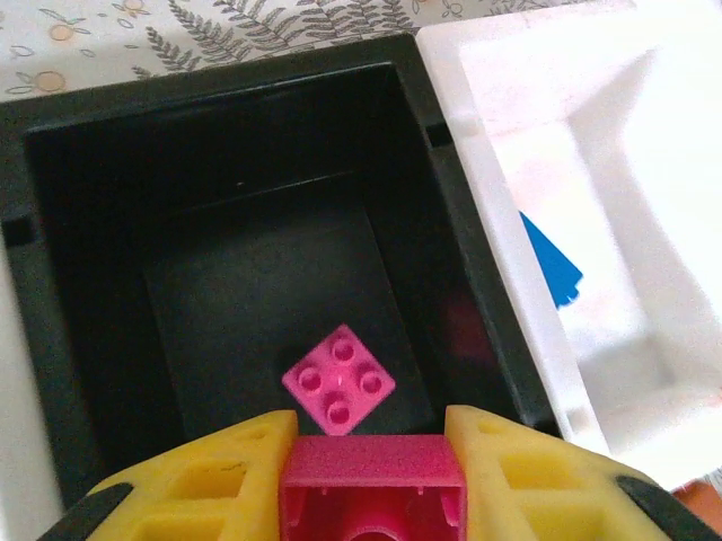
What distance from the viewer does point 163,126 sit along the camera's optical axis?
0.407ft

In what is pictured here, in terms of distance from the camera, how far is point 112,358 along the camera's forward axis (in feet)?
0.403

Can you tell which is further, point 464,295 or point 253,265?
point 253,265

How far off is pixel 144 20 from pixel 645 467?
0.919 feet

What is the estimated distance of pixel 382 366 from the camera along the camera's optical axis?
188 millimetres

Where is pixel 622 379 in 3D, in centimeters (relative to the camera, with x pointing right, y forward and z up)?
(12.4, 20.9, -5.2)

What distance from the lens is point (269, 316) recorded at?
18.4cm

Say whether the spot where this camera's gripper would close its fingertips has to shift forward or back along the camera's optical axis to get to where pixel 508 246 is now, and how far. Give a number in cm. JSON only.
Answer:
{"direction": "forward", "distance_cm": 3.2}

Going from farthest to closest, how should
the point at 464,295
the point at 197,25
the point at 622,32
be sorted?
the point at 197,25
the point at 622,32
the point at 464,295

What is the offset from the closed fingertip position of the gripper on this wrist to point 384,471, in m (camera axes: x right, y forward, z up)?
(0.001, -0.021, 0.001)

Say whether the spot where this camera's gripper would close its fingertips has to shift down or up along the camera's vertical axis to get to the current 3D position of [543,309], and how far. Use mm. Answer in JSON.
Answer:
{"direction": "up", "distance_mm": 24}

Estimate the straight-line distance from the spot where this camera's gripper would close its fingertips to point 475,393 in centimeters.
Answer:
6.3

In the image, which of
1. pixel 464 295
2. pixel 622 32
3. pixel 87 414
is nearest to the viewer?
pixel 87 414

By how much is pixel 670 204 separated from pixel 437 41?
134 mm

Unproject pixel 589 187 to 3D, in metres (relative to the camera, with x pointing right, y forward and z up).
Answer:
(0.115, 0.224, 0.043)

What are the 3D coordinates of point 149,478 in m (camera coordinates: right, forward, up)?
(-0.032, 0.065, -0.031)

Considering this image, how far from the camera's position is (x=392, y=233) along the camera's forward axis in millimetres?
177

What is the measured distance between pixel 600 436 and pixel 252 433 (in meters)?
0.096

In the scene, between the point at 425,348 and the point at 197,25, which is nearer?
the point at 425,348

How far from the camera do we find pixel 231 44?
20.7 centimetres

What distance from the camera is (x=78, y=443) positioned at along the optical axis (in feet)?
0.323

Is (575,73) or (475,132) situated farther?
(575,73)

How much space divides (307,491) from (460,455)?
0.090 ft

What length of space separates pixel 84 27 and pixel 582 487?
25.0 centimetres

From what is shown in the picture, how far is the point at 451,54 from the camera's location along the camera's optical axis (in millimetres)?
134

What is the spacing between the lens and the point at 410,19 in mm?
227

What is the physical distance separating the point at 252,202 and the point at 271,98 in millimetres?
69
